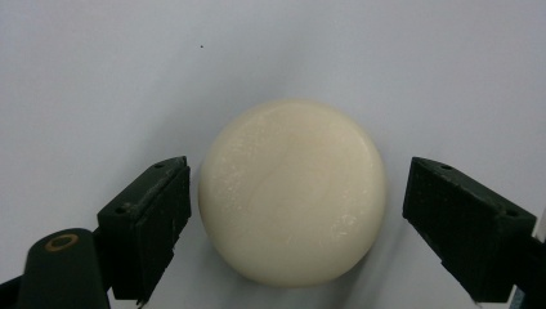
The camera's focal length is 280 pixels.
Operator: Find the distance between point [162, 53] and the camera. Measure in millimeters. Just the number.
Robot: 143
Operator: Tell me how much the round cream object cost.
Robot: Can't tell from the photo
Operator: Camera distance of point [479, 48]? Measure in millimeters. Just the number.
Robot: 134
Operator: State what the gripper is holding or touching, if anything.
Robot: Nothing
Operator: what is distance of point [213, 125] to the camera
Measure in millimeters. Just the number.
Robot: 134
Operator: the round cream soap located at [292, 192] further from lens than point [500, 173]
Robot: no
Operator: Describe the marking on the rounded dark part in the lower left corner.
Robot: It has a gold-brown ring-shaped marking on it.
